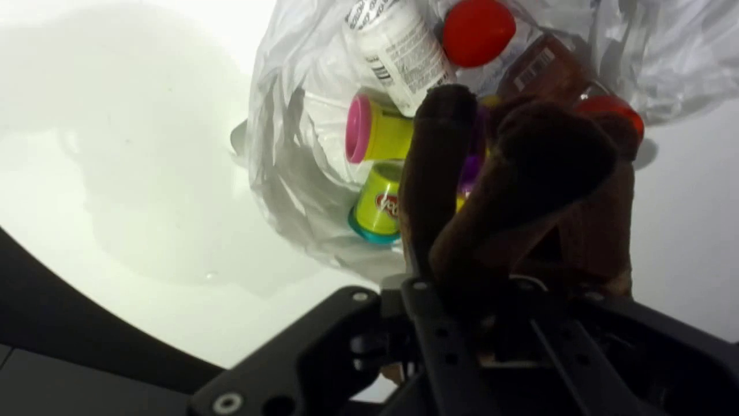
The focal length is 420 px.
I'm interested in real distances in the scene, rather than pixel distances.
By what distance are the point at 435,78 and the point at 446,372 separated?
0.233 m

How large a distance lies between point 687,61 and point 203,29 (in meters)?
0.329

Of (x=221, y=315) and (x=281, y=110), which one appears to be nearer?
(x=281, y=110)

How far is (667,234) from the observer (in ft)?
1.522

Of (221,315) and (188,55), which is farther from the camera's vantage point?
(221,315)

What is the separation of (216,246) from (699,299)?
1.948 feet

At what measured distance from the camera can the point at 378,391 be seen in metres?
0.660

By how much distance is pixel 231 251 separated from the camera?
441 mm

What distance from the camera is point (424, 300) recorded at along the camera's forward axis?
0.382 feet

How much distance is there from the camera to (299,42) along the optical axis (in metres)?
0.296

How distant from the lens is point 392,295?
5.07 inches

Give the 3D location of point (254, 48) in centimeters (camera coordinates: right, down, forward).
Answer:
(-8.5, -11.7, 30.7)

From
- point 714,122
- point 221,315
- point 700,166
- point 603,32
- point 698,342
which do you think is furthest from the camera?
point 221,315

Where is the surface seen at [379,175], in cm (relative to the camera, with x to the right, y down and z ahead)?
(0.6, -2.8, 34.8)

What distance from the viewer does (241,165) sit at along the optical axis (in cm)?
37.3

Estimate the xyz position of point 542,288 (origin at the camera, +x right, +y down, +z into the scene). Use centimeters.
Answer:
(5.1, 2.3, 12.8)

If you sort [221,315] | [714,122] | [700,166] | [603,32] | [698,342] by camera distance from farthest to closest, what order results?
1. [221,315]
2. [700,166]
3. [714,122]
4. [603,32]
5. [698,342]

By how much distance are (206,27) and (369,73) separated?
118mm

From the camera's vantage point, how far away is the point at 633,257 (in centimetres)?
48.6

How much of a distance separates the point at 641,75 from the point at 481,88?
104 millimetres

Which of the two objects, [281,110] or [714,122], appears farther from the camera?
[714,122]

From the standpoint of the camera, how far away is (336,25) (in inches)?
11.39

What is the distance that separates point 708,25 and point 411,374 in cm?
30.5
